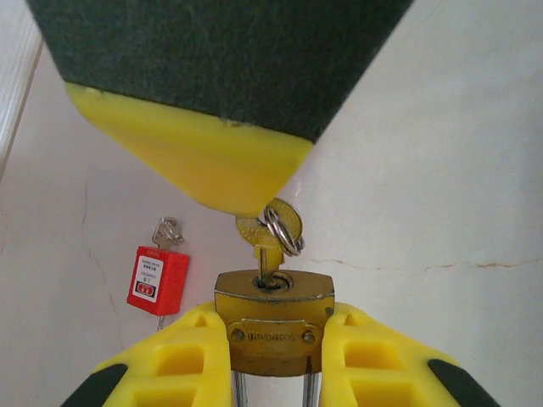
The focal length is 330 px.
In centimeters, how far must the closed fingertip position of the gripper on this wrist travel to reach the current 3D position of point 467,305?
11.8

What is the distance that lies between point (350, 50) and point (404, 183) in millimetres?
170

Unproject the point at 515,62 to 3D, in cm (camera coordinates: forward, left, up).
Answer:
(17.6, -12.9, 7.5)

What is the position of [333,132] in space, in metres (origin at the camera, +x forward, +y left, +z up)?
(0.221, -0.040, 0.047)

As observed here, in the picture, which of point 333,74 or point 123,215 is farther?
point 123,215

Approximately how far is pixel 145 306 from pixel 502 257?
0.227 metres

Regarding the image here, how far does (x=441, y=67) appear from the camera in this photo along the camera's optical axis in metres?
0.194

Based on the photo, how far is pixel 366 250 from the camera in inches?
7.60

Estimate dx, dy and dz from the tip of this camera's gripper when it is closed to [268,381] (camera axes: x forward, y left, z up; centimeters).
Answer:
(10.9, 0.4, -7.5)

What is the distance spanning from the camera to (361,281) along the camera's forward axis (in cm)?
19.1

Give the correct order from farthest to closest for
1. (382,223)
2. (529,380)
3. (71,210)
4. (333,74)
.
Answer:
(71,210)
(382,223)
(529,380)
(333,74)

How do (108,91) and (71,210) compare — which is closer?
(108,91)

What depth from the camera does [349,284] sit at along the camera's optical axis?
0.194 metres

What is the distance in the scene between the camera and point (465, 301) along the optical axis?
16.3 centimetres

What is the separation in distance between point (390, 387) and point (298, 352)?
0.062ft

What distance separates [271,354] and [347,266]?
12.8 cm

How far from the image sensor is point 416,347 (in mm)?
68

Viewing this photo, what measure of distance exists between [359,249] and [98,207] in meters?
0.267

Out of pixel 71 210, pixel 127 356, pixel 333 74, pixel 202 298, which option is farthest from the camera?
pixel 71 210

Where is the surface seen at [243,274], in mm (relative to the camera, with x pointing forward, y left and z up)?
(91, 8, -19)

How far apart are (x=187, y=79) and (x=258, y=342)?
0.183 ft

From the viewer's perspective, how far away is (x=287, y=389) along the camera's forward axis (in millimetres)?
196

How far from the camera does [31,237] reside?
1.279 ft

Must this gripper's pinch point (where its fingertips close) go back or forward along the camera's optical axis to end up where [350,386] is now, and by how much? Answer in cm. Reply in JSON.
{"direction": "back", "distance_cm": 3.6}

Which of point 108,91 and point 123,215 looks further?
point 123,215

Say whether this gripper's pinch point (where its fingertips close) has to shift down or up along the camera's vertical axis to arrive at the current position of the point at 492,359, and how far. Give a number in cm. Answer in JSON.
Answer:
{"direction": "down", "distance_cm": 3.8}

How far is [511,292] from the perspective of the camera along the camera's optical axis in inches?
6.10
